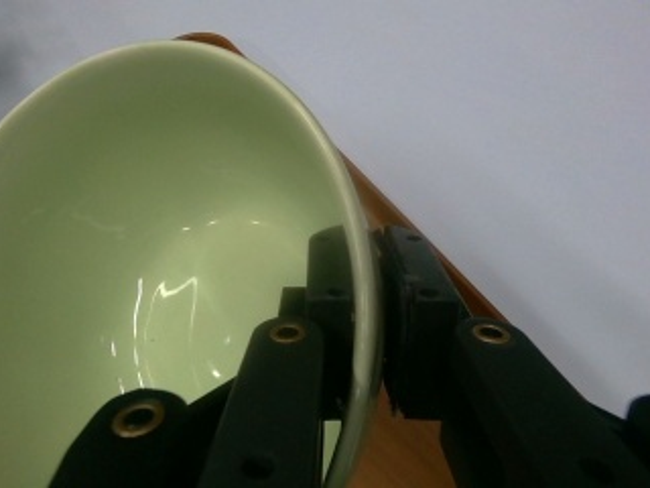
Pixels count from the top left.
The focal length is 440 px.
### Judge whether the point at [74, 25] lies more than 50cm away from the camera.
No.

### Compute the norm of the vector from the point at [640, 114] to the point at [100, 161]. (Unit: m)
Around 0.271m.

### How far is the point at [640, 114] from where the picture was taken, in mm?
Around 244mm.

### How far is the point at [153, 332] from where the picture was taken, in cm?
Around 16.1cm.

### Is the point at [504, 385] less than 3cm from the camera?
No.

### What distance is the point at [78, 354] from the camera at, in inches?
Around 6.0in.

